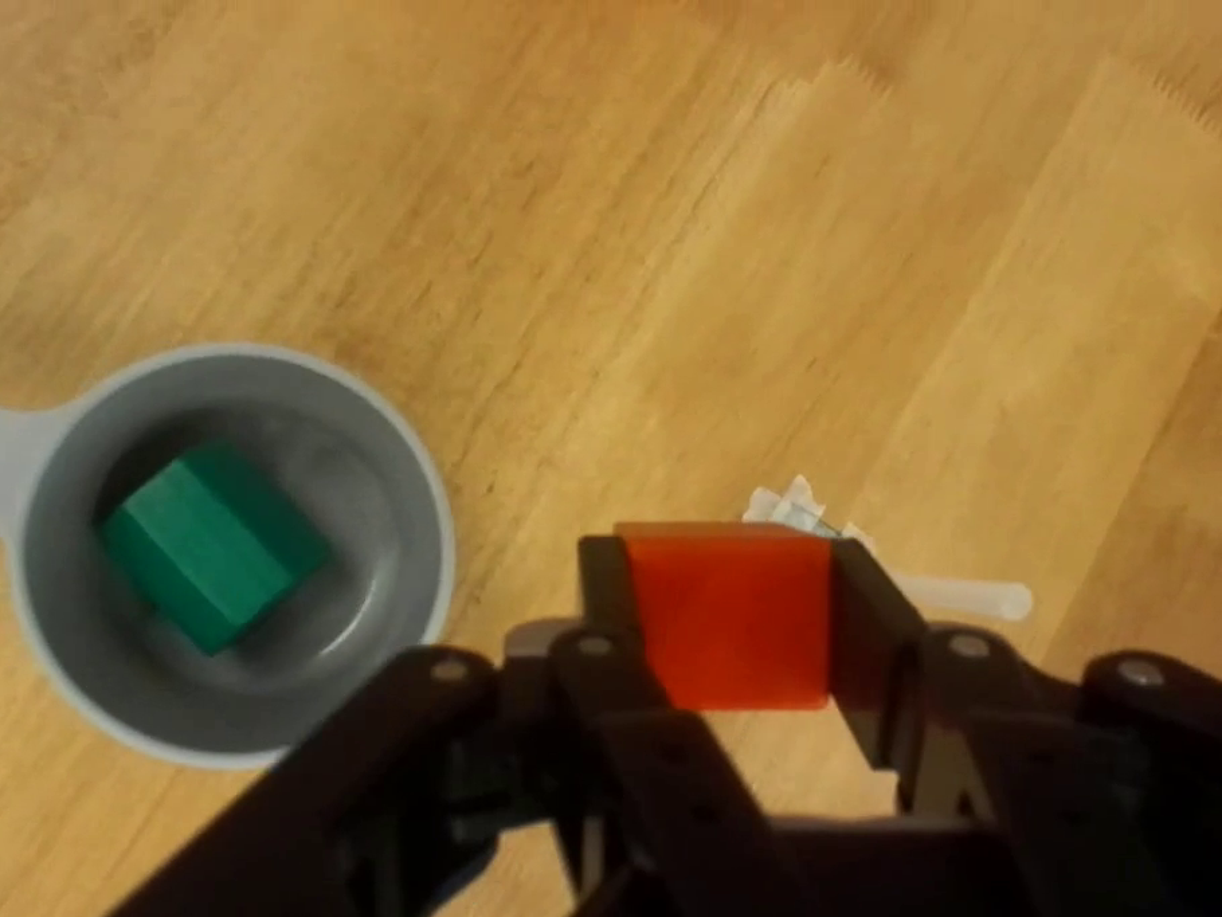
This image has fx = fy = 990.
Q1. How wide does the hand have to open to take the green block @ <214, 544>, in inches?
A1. About 1.5 inches, judging by the image.

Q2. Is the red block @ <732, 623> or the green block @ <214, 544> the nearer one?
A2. I'd say the red block.

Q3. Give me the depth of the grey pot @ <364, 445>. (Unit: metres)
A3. Looks like 0.239 metres.

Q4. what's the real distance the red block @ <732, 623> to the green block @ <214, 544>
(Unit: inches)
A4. Just about 4.6 inches.

